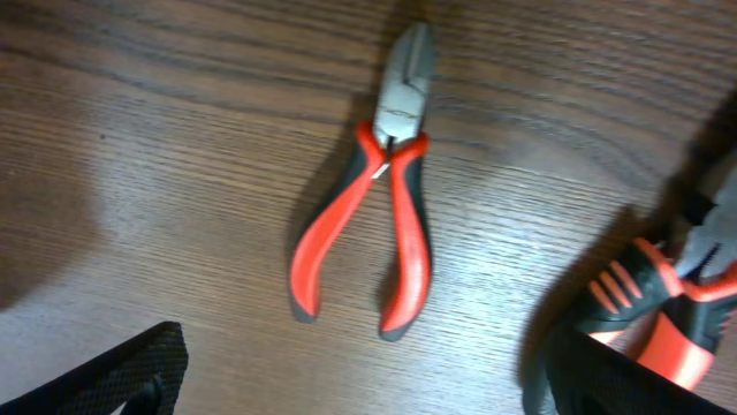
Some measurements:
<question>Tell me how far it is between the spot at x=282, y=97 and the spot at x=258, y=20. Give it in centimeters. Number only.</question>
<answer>2.2</answer>
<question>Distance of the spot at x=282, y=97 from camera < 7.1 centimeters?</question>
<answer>nope</answer>
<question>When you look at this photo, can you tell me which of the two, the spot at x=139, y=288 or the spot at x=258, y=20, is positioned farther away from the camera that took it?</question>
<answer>spot at x=139, y=288</answer>
